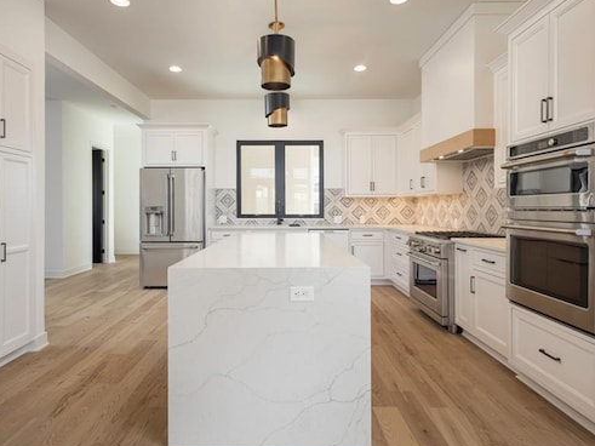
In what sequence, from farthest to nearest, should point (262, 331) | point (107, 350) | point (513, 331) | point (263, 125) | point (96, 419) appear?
1. point (263, 125)
2. point (107, 350)
3. point (513, 331)
4. point (96, 419)
5. point (262, 331)

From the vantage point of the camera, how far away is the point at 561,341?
205cm

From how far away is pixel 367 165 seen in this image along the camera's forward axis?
5809 millimetres

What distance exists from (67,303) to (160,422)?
327cm

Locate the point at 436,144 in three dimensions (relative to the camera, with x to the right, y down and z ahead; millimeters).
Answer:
(1518, -852, 4059)

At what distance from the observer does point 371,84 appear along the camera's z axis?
535 centimetres

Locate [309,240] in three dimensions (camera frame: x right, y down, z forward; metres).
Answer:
(0.09, 0.13, 2.85)

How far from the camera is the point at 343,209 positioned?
20.2ft

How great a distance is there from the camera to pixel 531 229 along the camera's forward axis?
7.35ft

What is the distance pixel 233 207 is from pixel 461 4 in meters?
4.16

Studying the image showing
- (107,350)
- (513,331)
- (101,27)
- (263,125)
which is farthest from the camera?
(263,125)

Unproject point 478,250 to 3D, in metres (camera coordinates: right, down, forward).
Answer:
(1.47, 0.22, 3.05)

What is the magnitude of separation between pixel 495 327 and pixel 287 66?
2.39 metres

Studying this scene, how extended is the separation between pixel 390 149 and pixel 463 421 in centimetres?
434

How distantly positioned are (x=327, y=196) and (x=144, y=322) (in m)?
3.38

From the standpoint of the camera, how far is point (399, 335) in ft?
11.2

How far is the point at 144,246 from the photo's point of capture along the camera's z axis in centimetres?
541

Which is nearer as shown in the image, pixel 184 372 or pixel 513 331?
pixel 184 372

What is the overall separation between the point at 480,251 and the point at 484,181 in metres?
1.30

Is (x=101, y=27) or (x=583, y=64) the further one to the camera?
(x=101, y=27)

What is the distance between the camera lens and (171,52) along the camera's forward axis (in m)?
4.29

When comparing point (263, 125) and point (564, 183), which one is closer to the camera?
point (564, 183)

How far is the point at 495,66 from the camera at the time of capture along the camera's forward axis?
3.15 metres
